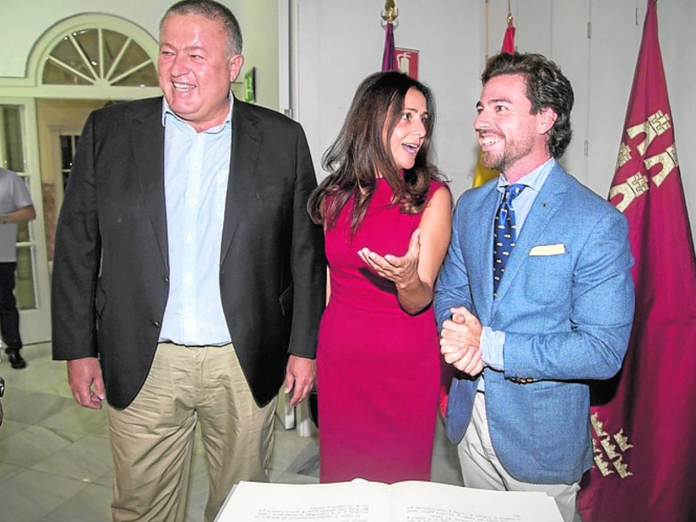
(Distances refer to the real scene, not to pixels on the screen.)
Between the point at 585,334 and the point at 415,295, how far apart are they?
0.49 meters

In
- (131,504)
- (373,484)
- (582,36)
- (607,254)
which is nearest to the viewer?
(373,484)

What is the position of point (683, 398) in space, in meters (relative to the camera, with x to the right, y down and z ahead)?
(1.27, 0.52, 2.11)

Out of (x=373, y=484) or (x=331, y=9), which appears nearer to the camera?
(x=373, y=484)

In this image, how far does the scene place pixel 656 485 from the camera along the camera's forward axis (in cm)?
219

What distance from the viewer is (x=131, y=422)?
178 cm

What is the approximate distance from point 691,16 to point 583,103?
626mm

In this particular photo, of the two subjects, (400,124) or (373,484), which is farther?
(400,124)

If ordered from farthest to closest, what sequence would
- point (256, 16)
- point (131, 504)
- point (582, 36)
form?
point (256, 16)
point (582, 36)
point (131, 504)

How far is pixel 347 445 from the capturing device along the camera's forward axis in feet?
6.39

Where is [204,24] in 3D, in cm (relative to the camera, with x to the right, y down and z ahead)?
(-43, -71, 168)

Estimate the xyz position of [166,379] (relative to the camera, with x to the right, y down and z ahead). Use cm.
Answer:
(-56, 37, 176)

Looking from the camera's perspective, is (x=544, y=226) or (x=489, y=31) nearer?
(x=544, y=226)

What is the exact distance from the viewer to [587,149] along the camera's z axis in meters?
2.70

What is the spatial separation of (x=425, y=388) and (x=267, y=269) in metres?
0.65

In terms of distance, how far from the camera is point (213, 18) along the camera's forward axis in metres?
1.70

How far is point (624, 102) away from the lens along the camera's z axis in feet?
8.21

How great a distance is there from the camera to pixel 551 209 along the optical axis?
143 cm

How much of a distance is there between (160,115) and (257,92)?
8.12 feet

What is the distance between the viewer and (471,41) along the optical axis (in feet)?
11.7

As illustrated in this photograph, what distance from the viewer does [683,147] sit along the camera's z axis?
87.2 inches

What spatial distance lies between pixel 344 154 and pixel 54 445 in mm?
2651

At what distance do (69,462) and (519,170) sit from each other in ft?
9.61
